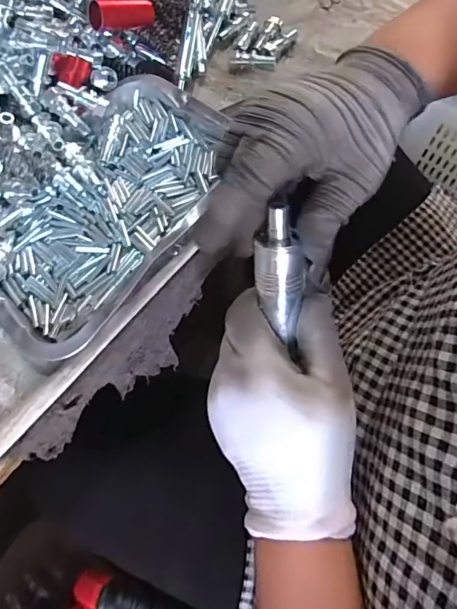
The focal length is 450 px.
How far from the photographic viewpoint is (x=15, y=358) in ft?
1.19

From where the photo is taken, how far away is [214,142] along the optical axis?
41.3 cm

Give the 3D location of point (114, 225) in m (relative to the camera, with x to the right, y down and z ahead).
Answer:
(-0.101, -0.074, 0.390)

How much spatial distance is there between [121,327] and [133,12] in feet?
1.03

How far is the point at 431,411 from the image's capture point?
240mm

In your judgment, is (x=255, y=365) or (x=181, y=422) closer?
(x=255, y=365)

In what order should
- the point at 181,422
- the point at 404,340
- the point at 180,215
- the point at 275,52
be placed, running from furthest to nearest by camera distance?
the point at 181,422, the point at 275,52, the point at 180,215, the point at 404,340

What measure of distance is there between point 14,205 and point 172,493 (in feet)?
1.11

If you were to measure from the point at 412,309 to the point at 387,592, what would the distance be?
175 millimetres

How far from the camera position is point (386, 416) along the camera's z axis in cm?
28.1

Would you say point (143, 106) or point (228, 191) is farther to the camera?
point (143, 106)

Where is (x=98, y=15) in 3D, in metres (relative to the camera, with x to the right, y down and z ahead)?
(-0.128, -0.283, 0.386)

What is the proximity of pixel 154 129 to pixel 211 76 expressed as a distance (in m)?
0.10

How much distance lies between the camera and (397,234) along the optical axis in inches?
21.23

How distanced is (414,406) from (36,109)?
38.3 cm

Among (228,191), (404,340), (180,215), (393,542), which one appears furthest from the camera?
(180,215)

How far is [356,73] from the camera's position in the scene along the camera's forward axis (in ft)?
0.74

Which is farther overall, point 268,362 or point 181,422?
point 181,422

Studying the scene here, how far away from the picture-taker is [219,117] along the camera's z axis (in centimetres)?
39.7

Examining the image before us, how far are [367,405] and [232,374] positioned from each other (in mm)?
119

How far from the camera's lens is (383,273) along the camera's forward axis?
551 millimetres

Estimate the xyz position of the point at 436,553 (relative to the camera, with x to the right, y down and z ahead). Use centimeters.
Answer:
(8.8, 10.1, 21.9)

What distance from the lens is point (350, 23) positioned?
0.48m
